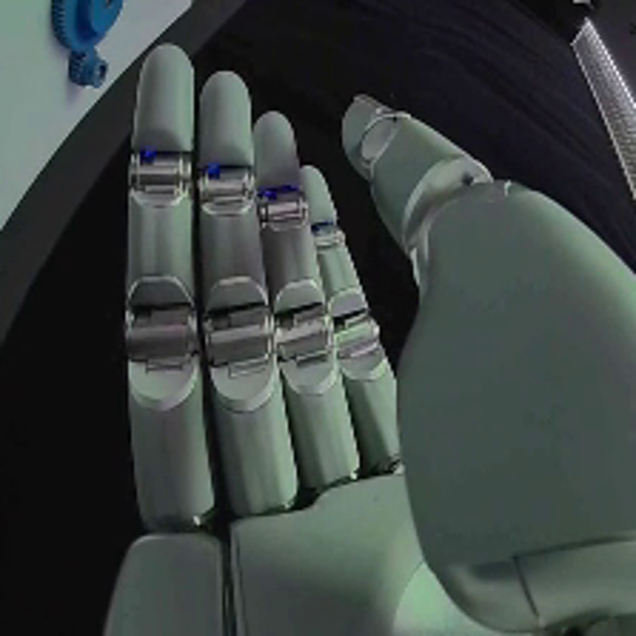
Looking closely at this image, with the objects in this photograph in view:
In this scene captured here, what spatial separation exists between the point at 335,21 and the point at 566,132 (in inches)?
52.12

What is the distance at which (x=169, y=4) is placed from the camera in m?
0.293

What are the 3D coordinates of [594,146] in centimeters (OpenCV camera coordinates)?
(156.7, -77.4, 169.8)

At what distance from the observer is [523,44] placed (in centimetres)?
187.5

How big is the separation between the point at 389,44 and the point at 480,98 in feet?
1.474

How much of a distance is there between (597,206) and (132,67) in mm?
1879

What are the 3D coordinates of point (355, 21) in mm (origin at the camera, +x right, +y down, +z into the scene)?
(100, -900, 1280)

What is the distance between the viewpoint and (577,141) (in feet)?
5.368

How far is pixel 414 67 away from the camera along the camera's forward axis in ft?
4.298

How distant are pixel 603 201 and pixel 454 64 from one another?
3.075ft

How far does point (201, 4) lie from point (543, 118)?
5.998 ft

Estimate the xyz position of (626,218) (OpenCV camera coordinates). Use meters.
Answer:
(1.584, -0.383, 1.513)

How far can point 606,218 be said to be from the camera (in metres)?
1.422

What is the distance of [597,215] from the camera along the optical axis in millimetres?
1404

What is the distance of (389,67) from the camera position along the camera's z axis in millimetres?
1246

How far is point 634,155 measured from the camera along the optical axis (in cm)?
164.4

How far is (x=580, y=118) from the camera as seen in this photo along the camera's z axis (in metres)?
1.782
